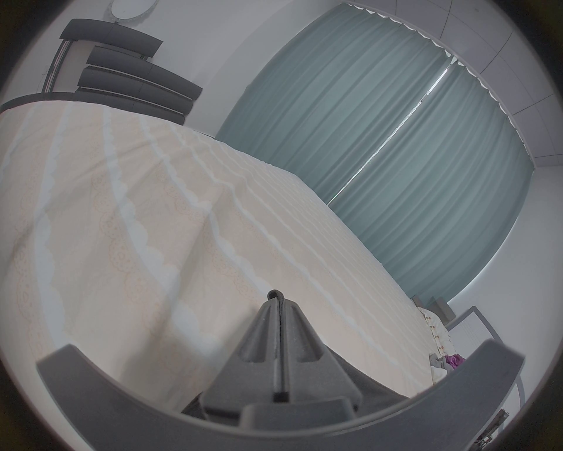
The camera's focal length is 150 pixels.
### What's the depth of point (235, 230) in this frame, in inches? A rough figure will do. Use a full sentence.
Looking through the camera, point (235, 230) is about 7 inches away.

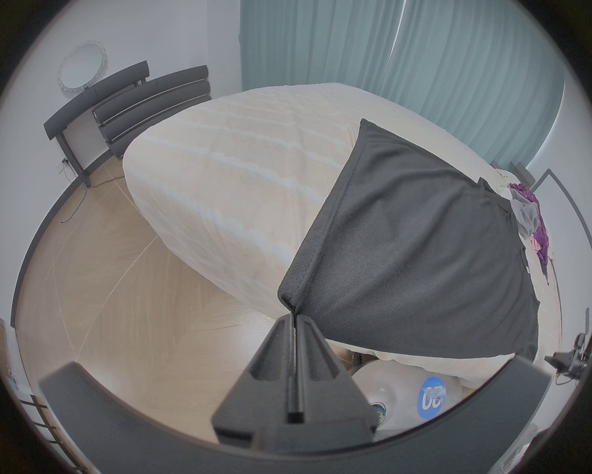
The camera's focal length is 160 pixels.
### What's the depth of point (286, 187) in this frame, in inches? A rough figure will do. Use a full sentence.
Looking through the camera, point (286, 187) is about 7 inches away.

